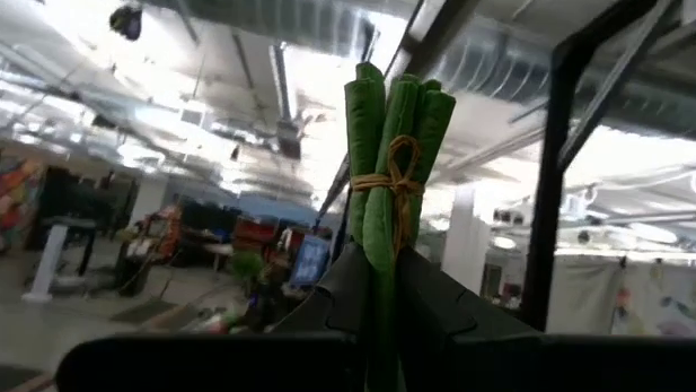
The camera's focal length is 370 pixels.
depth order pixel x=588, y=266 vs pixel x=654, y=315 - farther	pixel x=588, y=266
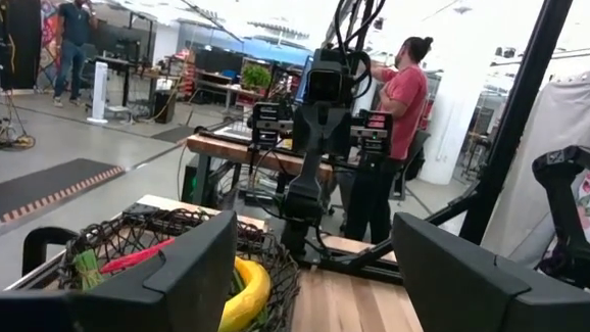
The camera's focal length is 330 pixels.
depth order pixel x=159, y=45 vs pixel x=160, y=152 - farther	pixel x=159, y=45
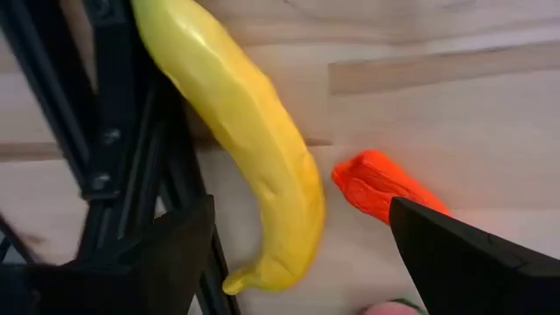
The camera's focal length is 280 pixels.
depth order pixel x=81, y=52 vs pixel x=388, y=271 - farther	pixel x=388, y=271
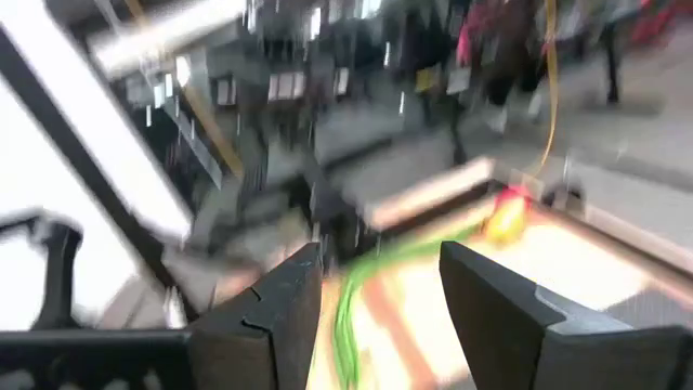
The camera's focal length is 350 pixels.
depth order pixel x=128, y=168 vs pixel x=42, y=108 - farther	pixel x=128, y=168
